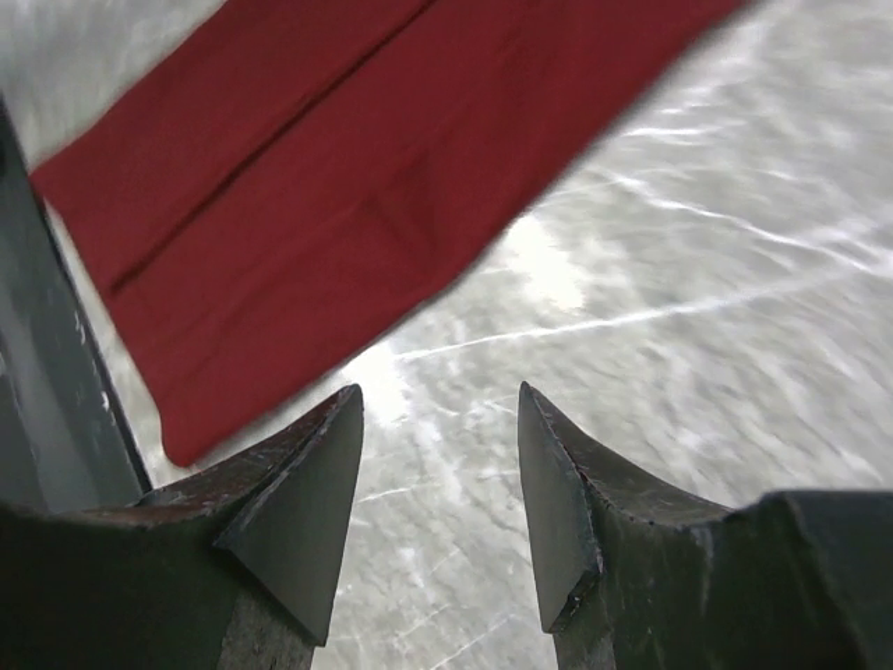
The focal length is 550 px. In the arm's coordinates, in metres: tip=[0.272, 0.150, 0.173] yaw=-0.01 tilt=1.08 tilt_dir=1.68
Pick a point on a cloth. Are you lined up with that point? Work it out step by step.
Cloth: at (324, 157)
Spot straight below the gripper: (512, 421)
Gap right in the image ~ -0.118 m
Gap up in the image ~ 0.168 m
Image right, in the arm's axes = (cos(yaw), sin(yaw)) = (cos(-0.01), sin(-0.01)) = (1.000, -0.010)
Image up, in the arm's axes = (-sin(yaw), cos(yaw)) = (0.010, 1.000)
Move = gap right * image right + gap up * image up = -0.118 * (1.000, -0.010) + 0.168 * (0.010, 1.000) = (-0.116, 0.169) m
Target = tip + move = (0.272, 0.150) + (-0.116, 0.169) = (0.156, 0.319) m
Distance to move = sqrt((-0.116)**2 + 0.169**2) = 0.205 m
Lined up (within 0.02 m)? 0.205 >= 0.02, so no
